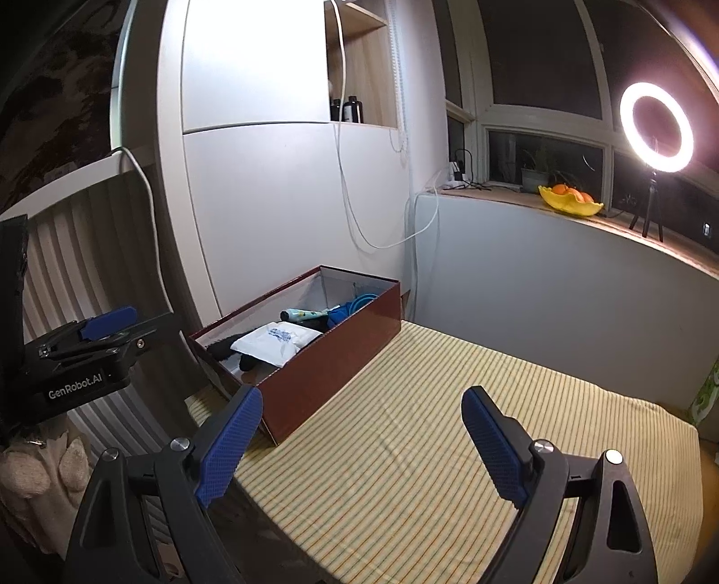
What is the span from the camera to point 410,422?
1.091 feet

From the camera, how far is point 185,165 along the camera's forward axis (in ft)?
0.97

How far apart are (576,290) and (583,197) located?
271mm

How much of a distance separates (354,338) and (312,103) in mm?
450

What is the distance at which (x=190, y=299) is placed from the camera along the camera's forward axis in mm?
369

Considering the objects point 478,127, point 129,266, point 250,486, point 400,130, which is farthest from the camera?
point 478,127

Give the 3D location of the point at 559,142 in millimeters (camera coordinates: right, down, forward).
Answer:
(957, -812, 888)

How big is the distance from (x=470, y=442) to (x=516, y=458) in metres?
0.27

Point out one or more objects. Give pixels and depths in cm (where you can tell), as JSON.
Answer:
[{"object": "white printed pouch", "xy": [274, 341], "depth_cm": 34.0}, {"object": "yellow striped cloth", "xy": [449, 449], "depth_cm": 28.8}, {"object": "patterned roll", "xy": [303, 315], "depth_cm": 45.7}, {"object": "yellow fruit bowl", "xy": [571, 200], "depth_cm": 50.4}, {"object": "ring light", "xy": [656, 133]}, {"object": "dark red open box", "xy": [332, 359], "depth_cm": 36.5}]

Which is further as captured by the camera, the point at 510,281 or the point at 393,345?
the point at 510,281

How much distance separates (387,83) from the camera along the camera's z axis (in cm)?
61.0

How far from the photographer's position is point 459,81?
98.5 cm

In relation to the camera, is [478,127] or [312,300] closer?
[312,300]

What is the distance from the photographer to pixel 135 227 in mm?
344

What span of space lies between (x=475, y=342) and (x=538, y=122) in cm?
112.9

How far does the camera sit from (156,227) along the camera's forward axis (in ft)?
1.05

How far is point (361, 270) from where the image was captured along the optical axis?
69.3 centimetres

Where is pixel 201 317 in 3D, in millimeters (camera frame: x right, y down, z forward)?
(-251, 10, 386)
